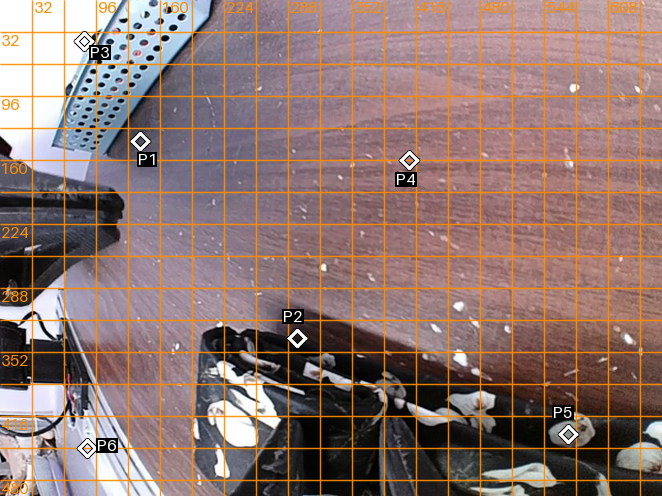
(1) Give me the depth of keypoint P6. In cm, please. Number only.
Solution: 32.3
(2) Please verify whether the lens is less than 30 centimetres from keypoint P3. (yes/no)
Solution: no
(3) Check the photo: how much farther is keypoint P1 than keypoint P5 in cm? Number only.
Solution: 24.1
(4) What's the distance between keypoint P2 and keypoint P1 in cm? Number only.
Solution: 28.9
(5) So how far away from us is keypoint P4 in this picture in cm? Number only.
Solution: 11.8
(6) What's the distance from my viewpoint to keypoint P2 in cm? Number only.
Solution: 13.6
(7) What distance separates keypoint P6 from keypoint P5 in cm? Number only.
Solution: 50.6
